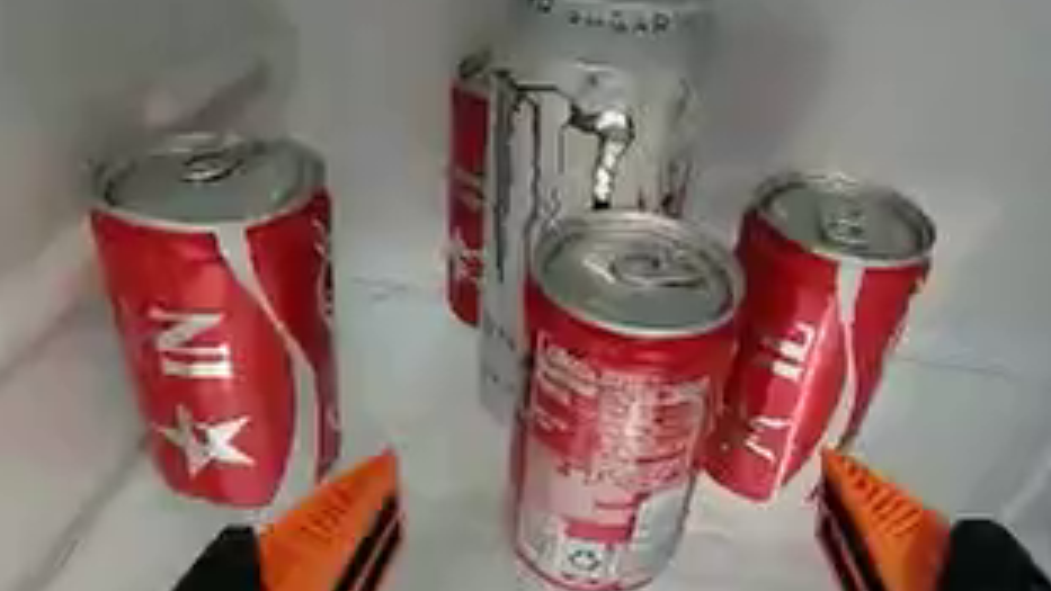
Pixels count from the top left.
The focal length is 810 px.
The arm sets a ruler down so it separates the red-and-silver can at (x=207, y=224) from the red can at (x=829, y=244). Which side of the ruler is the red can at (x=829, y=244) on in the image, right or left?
right
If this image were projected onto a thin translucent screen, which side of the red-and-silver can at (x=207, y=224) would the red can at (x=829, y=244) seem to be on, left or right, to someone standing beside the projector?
right
